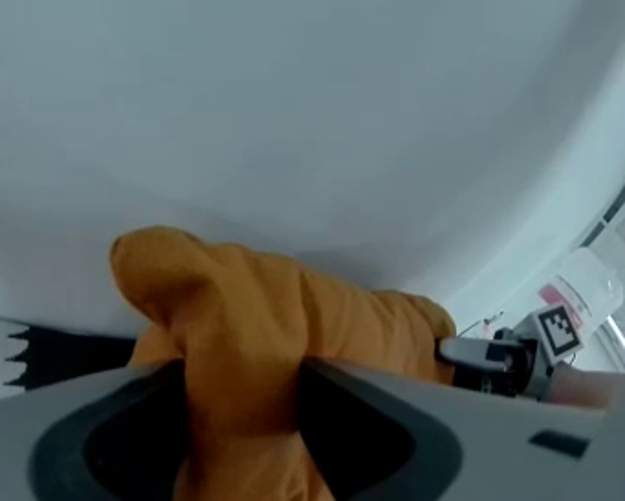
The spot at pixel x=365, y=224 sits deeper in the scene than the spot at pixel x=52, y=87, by 0.16 metres.
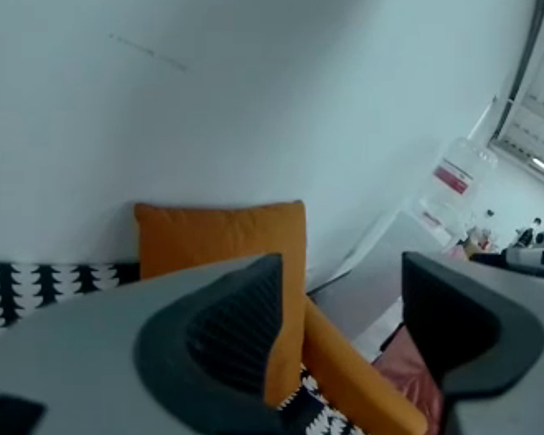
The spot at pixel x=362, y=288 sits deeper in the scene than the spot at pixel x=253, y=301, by 1.19 metres.
